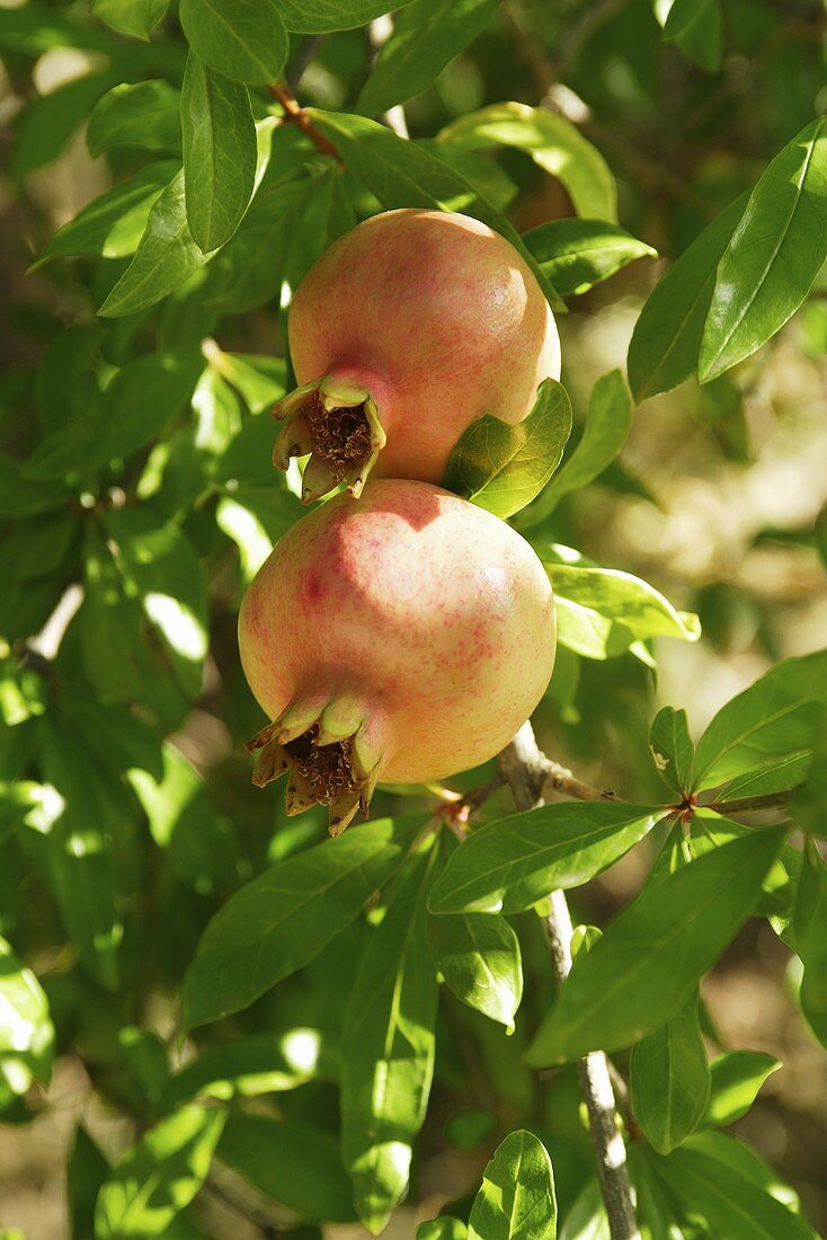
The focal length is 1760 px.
camera to the unripe pomegranate at (392,644) distance pls
(A) 563 mm
(B) 923 mm
(C) 344 mm

(C)

Does the unripe pomegranate at (392,644) measure wider than 100 mm across?
(A) Yes
(B) No

(B)

How long is the green leaf at (390,1046)?
(A) 94 mm
(B) 191 mm

(A)

Find the true width of the green leaf at (390,1046). Answer in millimeters.

21 mm.

How far should the jaws open to grab the dried calyx at (318,763)?
(A) 44 mm
(B) 26 mm

(B)

What depth would a depth sensor at the camera report for the green leaf at (390,1046)?
(A) 438 mm
(B) 282 mm

(A)

Can you estimate how far the green leaf at (390,1046) is from the dried calyx at (318,763)?
(A) 110 mm
(B) 221 mm

(A)

